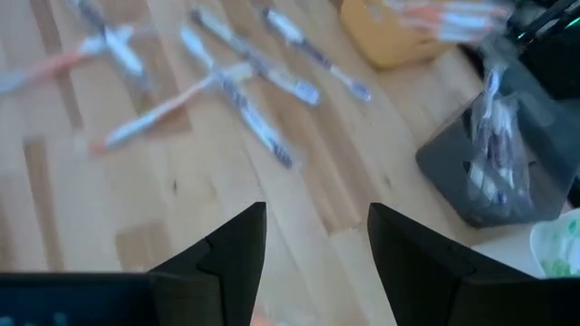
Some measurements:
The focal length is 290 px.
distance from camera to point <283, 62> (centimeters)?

36.7cm

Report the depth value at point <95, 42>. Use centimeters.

28.6cm

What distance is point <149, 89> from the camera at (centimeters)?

29.3cm

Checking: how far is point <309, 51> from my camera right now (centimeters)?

38.6cm

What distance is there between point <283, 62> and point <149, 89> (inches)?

6.3in

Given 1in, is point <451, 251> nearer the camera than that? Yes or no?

no

